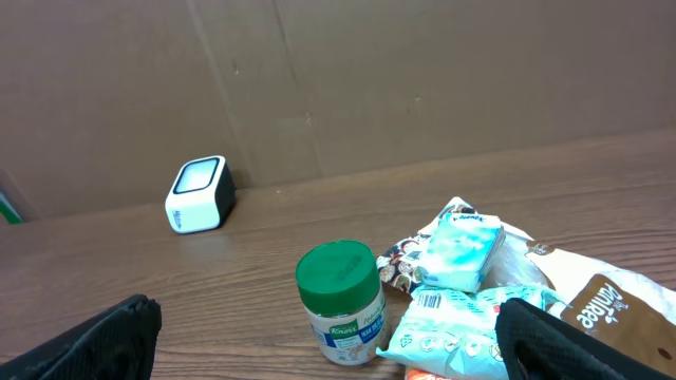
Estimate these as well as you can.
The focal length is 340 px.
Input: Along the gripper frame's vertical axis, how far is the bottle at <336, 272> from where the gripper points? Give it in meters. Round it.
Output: down 0.10
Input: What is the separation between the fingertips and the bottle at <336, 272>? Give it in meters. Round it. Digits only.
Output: 0.17
